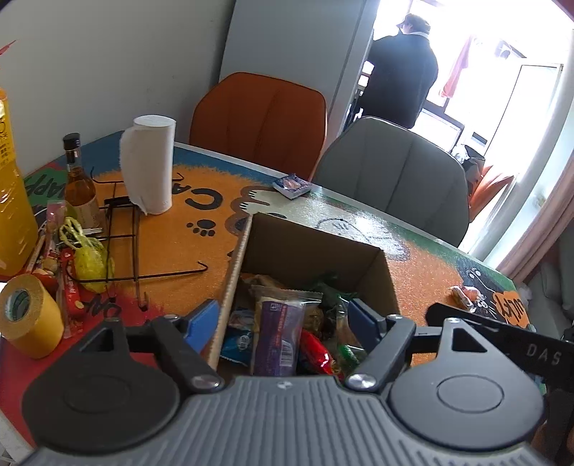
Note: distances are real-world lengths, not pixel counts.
Query: If I drew a straight line from the spot at <347, 456> to the spot at <296, 279>, how long would it be?
Result: 28.9 centimeters.
Query: Can you tell if the spot at <302, 350> is closer to the camera than the spot at <468, 127>?
Result: Yes.
Query: Checking: how far is the spot at <347, 456> from my camera right now?
Result: 3.6 centimeters.
Query: The spot at <376, 64> further away than the spot at <243, 356>?
Result: Yes.
Query: Given the spot at <301, 127> and the spot at <296, 279>, return the one farther from the camera.
Result: The spot at <301, 127>.
Query: What's the as-the-crow-flies distance from the spot at <302, 350> to the spot at <376, 64>?
Result: 172.1 centimeters.
